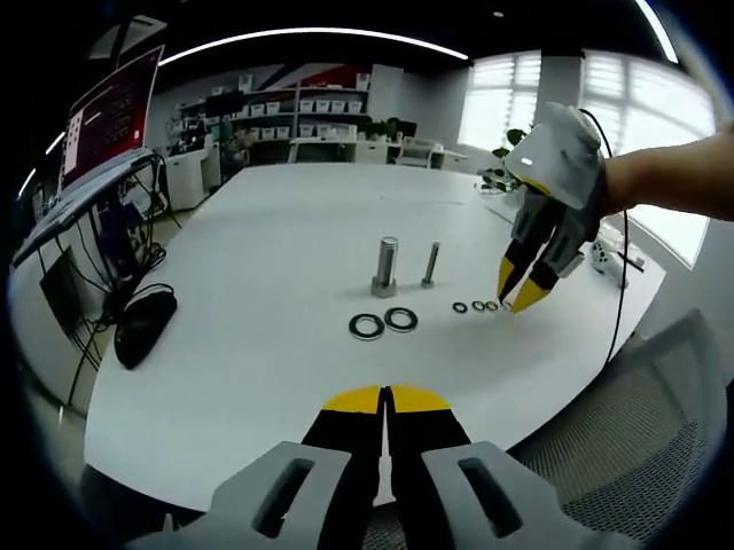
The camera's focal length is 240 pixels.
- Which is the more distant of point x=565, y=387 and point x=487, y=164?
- Point x=487, y=164
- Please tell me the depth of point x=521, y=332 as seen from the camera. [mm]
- 252 millimeters
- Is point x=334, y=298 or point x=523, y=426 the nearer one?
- Point x=523, y=426
